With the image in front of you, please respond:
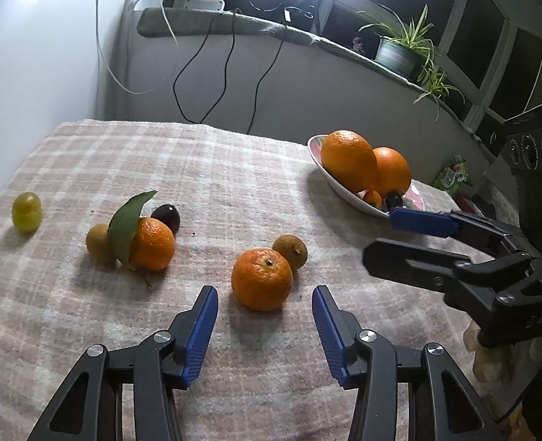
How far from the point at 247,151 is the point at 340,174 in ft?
0.404

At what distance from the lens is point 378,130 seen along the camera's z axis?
65.8 centimetres

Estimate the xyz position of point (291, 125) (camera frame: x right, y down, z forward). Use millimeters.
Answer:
(58, -262, 620)

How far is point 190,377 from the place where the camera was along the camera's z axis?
0.066 metres

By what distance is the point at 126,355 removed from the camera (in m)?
0.064

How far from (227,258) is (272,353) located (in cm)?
7.6

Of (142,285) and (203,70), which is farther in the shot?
(203,70)

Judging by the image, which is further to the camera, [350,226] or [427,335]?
[350,226]

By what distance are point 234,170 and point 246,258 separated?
0.468ft

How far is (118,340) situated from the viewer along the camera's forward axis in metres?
0.103

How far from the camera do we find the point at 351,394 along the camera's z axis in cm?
11.6

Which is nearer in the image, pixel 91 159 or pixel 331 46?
pixel 91 159

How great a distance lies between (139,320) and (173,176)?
0.483 ft

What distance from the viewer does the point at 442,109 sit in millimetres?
608

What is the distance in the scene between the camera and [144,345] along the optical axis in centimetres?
6.7

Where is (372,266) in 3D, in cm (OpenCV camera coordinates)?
(4.9, 2.2, 10.5)

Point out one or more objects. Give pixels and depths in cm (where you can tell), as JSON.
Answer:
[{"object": "green grape", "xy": [26, 211]}, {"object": "green packet", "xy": [453, 174], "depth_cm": 74.9}, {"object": "white plate", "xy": [341, 190], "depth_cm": 23.4}, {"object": "small brown fruit", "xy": [290, 252]}, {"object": "leafed tangerine", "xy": [153, 244], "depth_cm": 13.1}, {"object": "dark grape", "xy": [167, 217]}]

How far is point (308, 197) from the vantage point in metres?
0.260
